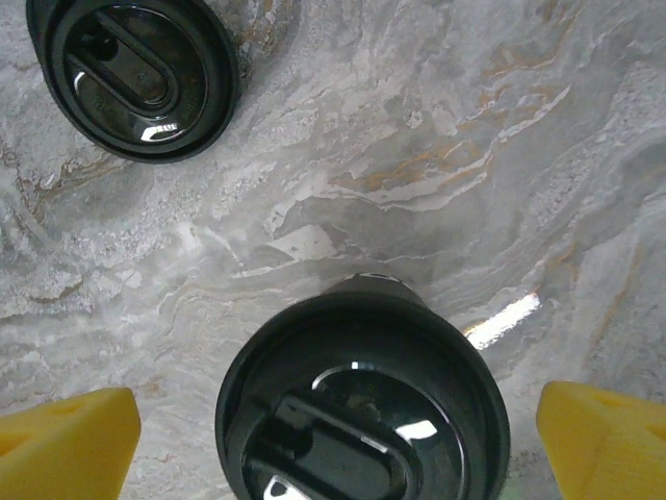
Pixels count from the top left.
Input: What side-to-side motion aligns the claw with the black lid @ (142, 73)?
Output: Roughly 3.5 inches left.
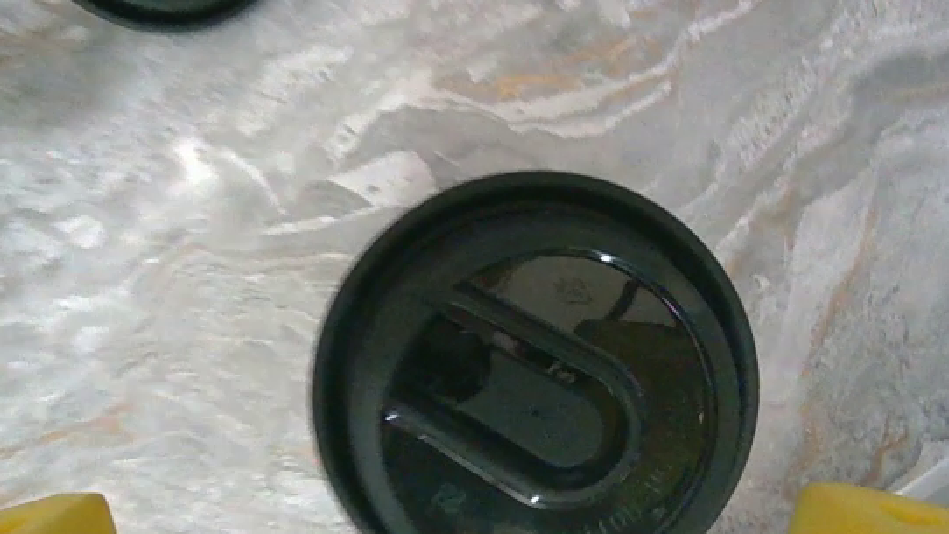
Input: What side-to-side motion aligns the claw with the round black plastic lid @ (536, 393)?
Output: Roughly 0.6 inches right.
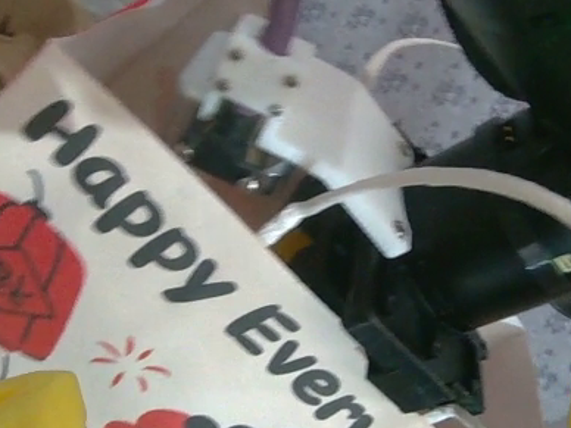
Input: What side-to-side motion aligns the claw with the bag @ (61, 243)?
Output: Roughly 2.8 inches left.
